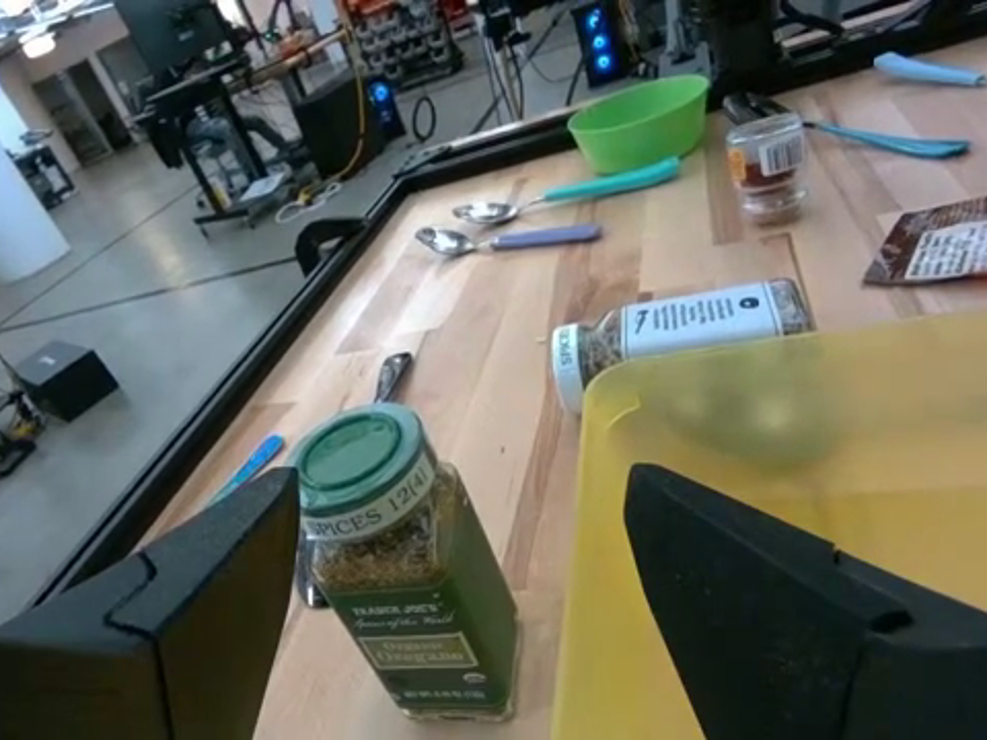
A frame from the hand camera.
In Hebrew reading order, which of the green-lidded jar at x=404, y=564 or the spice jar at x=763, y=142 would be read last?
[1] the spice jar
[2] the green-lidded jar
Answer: 2
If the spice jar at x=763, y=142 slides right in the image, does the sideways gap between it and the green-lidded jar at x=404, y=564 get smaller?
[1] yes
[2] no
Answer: 2
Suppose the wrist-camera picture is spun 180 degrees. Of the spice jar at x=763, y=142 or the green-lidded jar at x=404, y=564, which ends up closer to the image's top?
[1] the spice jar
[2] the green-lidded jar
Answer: 2
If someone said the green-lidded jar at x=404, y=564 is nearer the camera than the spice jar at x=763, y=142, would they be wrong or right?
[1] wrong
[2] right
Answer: 2
